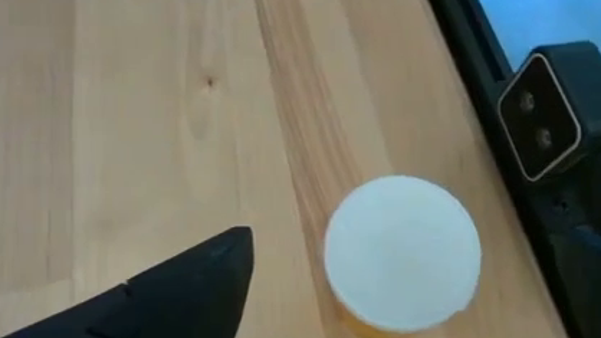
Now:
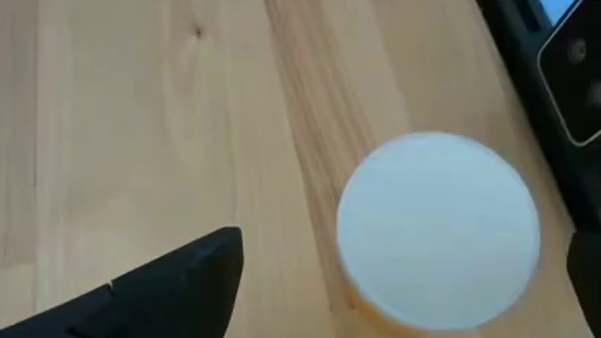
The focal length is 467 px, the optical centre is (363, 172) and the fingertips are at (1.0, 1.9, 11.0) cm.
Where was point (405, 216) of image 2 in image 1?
[378, 246]
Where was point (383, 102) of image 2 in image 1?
[367, 142]
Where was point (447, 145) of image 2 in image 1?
[411, 187]
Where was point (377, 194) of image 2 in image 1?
[356, 229]
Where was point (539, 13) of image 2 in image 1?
[503, 64]
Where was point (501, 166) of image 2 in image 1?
[452, 203]
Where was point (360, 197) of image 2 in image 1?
[343, 228]
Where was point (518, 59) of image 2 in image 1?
[484, 104]
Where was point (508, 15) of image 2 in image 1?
[476, 65]
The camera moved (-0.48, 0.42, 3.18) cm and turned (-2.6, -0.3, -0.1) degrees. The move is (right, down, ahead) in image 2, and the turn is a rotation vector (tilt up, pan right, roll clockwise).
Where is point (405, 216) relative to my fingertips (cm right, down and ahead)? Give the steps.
Same point in image 1: (378, 246)
Lens distortion: small
With the camera's turn undone = (378, 246) rotated by (2.6, 0.3, 0.1) degrees = (380, 224)
Shift in x = 380 - 405 = -25 px
Pixels from centre = 380 - 363 = 17 px
Depth = (focal length × move right - pixels from centre × move ahead) / shift = (467 × (-0.48) - 17 × 3.18) / (-25) = (-224.16 - 54.06) / (-25) = -278.22 / (-25) = 11.1 cm
Right of the camera = (x - centre x) × depth / focal length = (405 - 363) × 11.1 / 467 = 1.0 cm
Down from the camera = (y - centre y) × depth / focal length = (216 - 172) × 11.1 / 467 = 1.0 cm
Offset = (right, down, depth) - fingertips = (1.0, 1.0, 11.1) - (1.0, 1.9, 11.0) = (0.0, -0.9, 0.1) cm
Between the fingers? yes
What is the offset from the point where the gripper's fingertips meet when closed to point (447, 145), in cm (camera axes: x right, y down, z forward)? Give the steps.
Same point in image 1: (411, 187)
Lens distortion: small
With the camera's turn undone = (411, 187) rotated by (2.6, 0.3, 0.1) degrees = (413, 166)
Shift in x = 413 - 447 = -34 px
Pixels from centre = 413 - 363 = 50 px
Depth = (focal length × move right - pixels from centre × move ahead) / shift = (467 × (-0.48) - 50 × 3.18) / (-34) = (-224.16 - 159) / (-34) = -383.16 / (-34) = 11.3 cm
Right of the camera = (x - centre x) × depth / focal length = (447 - 363) × 11.3 / 467 = 2.0 cm
Down from the camera = (y - centre y) × depth / focal length = (145 - 172) × 11.3 / 467 = -0.7 cm
Offset = (right, down, depth) - fingertips = (2.0, -0.7, 11.3) - (1.0, 1.9, 11.0) = (1.0, -2.6, 0.3) cm
Between the fingers? no
